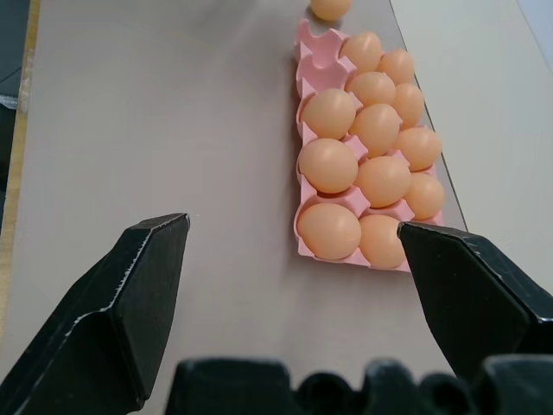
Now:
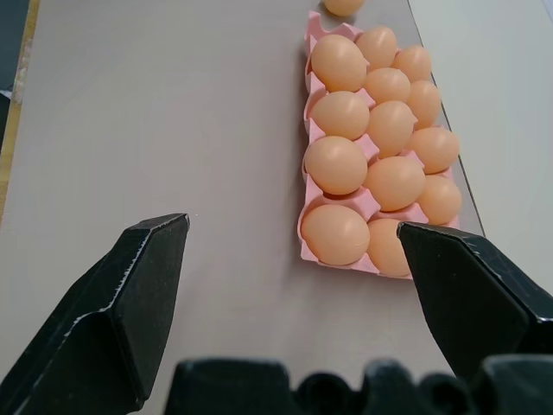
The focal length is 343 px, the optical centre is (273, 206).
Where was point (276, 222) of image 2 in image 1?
[273, 221]
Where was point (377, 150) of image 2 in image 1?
[366, 150]
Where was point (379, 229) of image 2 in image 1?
[370, 225]
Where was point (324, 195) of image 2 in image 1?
[318, 194]
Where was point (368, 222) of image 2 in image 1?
[359, 218]
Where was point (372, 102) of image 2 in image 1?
[360, 105]
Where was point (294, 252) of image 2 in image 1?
[290, 249]
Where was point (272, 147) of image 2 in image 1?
[267, 149]
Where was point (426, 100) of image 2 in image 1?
[410, 102]
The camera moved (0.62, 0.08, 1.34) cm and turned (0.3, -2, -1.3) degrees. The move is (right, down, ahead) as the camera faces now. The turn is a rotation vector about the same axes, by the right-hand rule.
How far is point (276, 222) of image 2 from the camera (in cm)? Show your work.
Match in image 1: (273, 221)
Lens distortion: small
Without the rotation = (273, 221) rotated by (-0.3, 2, 1.3) degrees = (285, 223)
Shift in x = 285 - 276 = 9 px, too small to triangulate
Depth ≈ 23.6 cm
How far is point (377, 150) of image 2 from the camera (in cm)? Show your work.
Match in image 1: (366, 150)
Lens distortion: small
Without the rotation = (366, 150) rotated by (-0.3, 2, 1.3) degrees = (380, 154)
Shift in y = 154 - 150 = 4 px, too small to triangulate
Depth ≈ 25.5 cm
